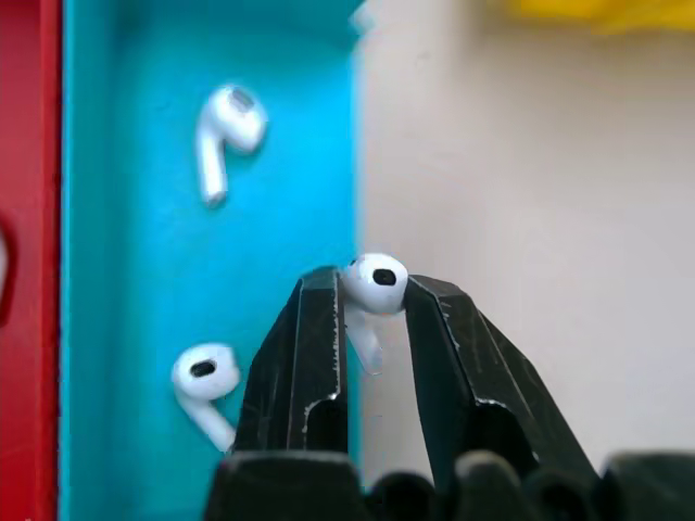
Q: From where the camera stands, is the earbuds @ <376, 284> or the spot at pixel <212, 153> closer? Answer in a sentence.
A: Of the earbuds @ <376, 284> and the spot at pixel <212, 153>, the camera is closer to the earbuds @ <376, 284>.
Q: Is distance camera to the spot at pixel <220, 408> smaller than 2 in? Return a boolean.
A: false
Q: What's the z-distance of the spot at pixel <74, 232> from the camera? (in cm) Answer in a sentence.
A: Looking through the camera, the spot at pixel <74, 232> is about 9.4 cm away.
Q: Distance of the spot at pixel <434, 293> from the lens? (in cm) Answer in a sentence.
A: In this image, the depth of the spot at pixel <434, 293> is roughly 8.3 cm.
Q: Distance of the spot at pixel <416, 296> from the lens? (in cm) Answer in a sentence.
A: Looking through the camera, the spot at pixel <416, 296> is about 9.1 cm away.
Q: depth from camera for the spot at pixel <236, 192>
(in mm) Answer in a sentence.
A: The spot at pixel <236, 192> appears at a camera distance of 130 mm.
